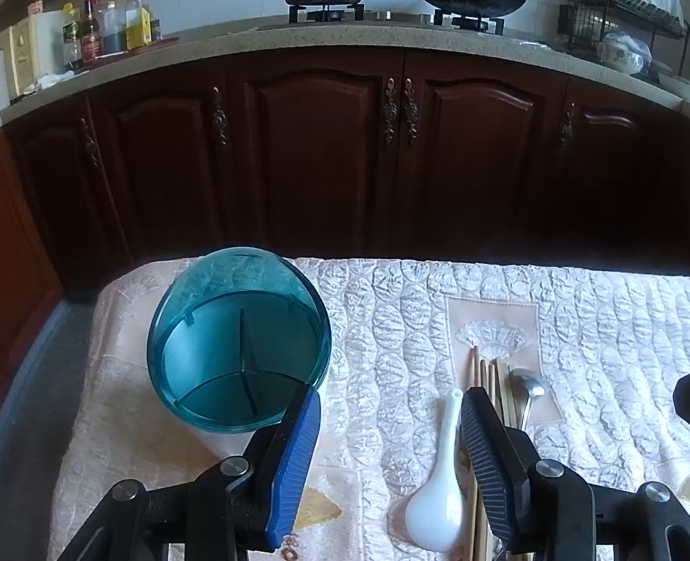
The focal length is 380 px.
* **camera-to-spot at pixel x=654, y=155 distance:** 778 mm
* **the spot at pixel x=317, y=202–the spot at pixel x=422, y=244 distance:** 309 mm
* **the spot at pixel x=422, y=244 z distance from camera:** 1027 mm
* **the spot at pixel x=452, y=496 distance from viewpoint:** 248 mm
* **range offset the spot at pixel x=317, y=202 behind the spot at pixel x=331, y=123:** 131 mm
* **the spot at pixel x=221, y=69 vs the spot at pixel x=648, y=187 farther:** The spot at pixel x=648, y=187
